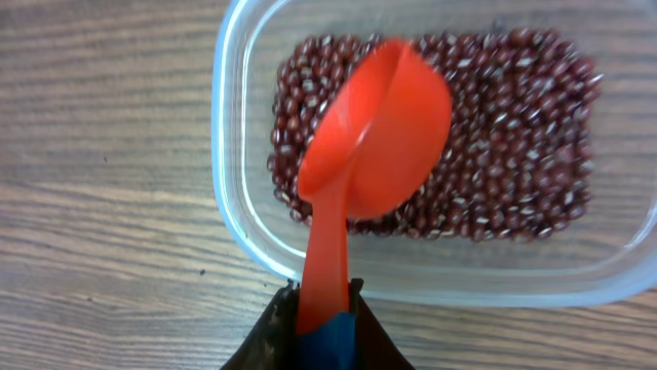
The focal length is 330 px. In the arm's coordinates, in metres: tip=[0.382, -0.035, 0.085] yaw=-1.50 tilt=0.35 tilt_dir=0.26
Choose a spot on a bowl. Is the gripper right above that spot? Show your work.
Bowl: pixel (587, 267)
Going straight down, the gripper lands at: (325, 305)
Gap right in the picture ≈ 0.134 m
Gap up in the picture ≈ -0.016 m, ignoring height (the point only appears above the landing spot because of the viewpoint)
Picture right, in the arm's axes = (cos(yaw), sin(yaw)) = (cos(-1.50), sin(-1.50)) = (0.071, -0.997)
Picture up, in the arm's axes = (-sin(yaw), cos(yaw)) = (0.997, 0.071)
Move = gap right · picture right + gap up · picture up = 0.134 · (0.071, -0.997) + (-0.016) · (0.997, 0.071) = (-0.006, -0.135) m
New position = tip + move = (0.382, -0.035) + (-0.006, -0.135) = (0.376, -0.170) m
Distance to move = √((-0.006)² + (-0.135)²) = 0.135 m
Lined up (within 0.02 m)? 0.135 ≥ 0.02, so no
